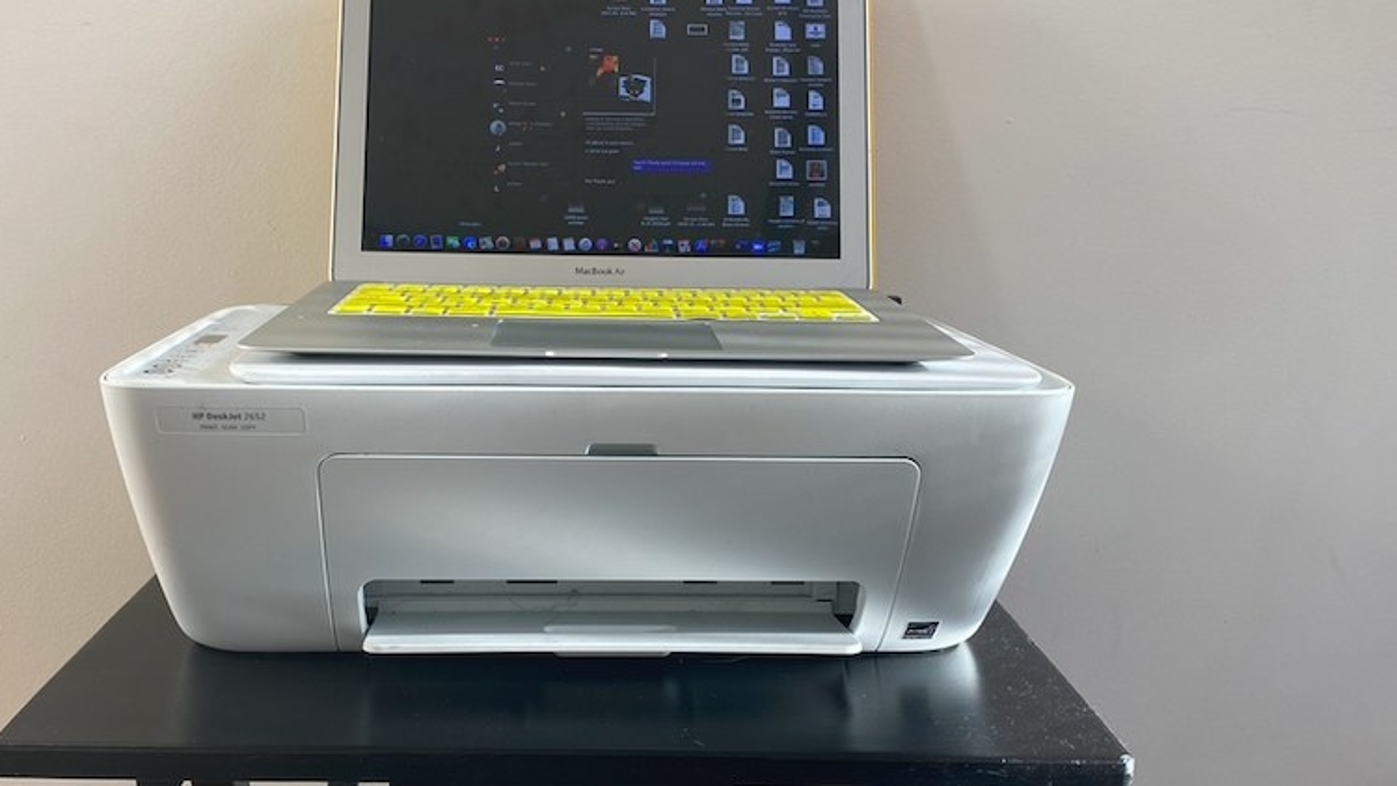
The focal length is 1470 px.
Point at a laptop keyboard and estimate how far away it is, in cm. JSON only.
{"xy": [598, 304], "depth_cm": 74.1}
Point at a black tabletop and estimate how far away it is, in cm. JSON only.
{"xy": [561, 721], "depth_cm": 67.9}
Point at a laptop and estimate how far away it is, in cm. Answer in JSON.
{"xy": [600, 161], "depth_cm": 83.7}
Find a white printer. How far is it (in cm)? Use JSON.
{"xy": [578, 494], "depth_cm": 66.2}
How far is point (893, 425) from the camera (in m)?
0.66
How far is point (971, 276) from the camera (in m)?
0.96
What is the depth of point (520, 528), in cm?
66.9
